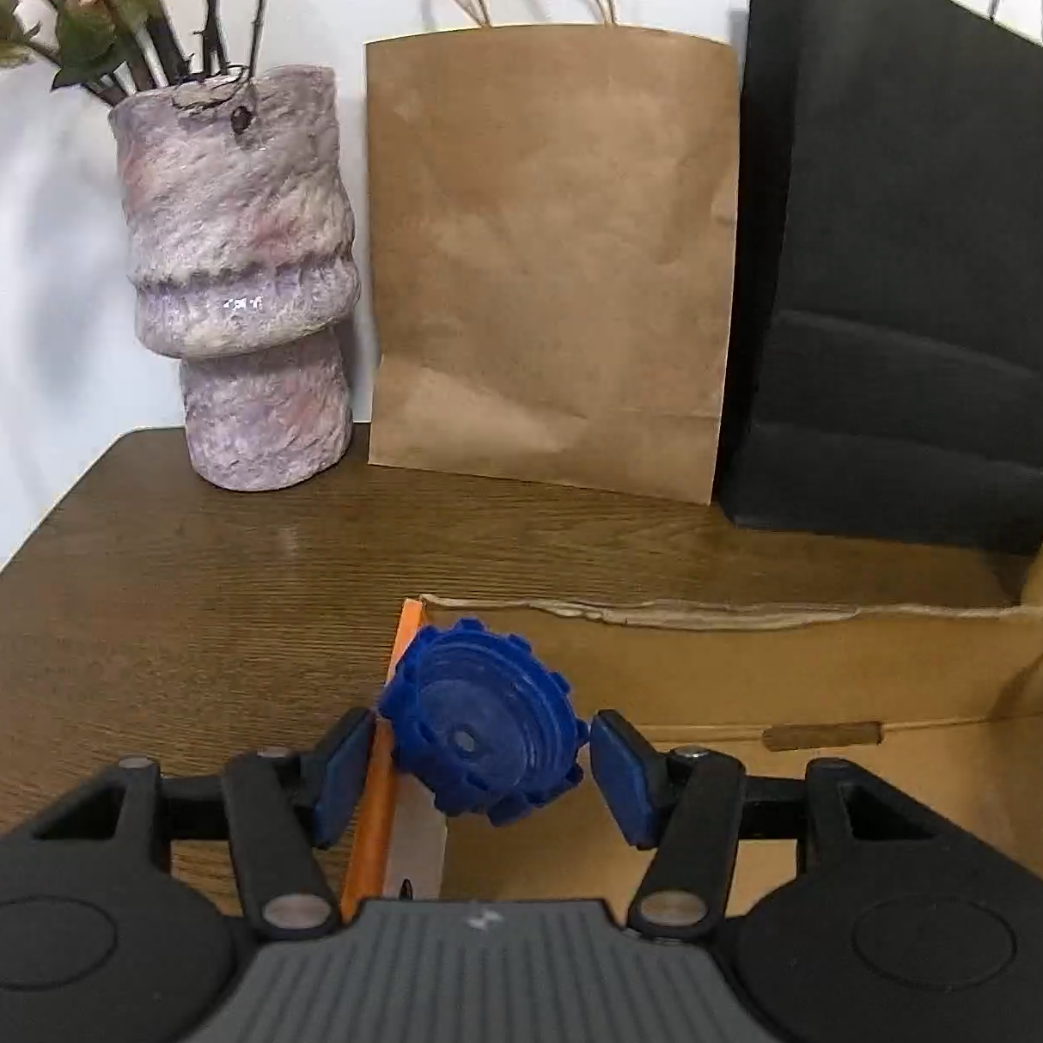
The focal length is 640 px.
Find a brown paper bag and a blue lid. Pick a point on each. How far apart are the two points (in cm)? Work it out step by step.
Brown paper bag: pixel (555, 173), depth ≈ 28.5 cm
Blue lid: pixel (488, 728), depth ≈ 14.1 cm
Gap in the image plane ≈ 24.1 cm
Depth gap = 28.5 - 14.1 = 14.4 cm
Total distance = sqrt(gap in the image plane^2 + depth gap^2) = sqrt(24.1^2 + 14.4^2) = 28.1 cm
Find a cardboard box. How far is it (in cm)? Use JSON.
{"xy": [936, 700], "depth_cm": 22.1}
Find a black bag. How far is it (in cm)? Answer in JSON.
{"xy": [942, 185], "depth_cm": 21.4}
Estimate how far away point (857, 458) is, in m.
0.31
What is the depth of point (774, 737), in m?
0.23
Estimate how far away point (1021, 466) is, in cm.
29.4
